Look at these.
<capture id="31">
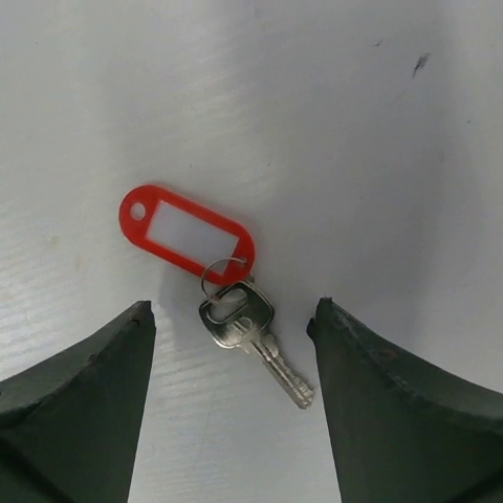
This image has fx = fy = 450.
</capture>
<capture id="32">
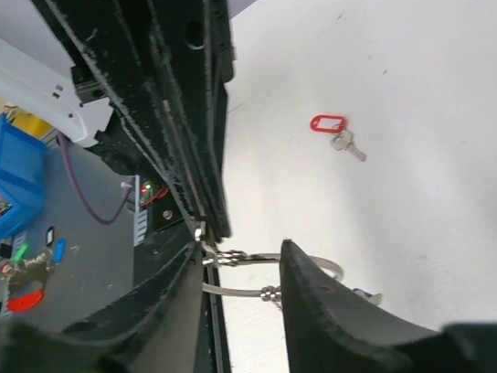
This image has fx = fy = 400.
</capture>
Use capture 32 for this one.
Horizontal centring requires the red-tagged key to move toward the left.
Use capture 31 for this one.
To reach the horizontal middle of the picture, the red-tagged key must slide right.
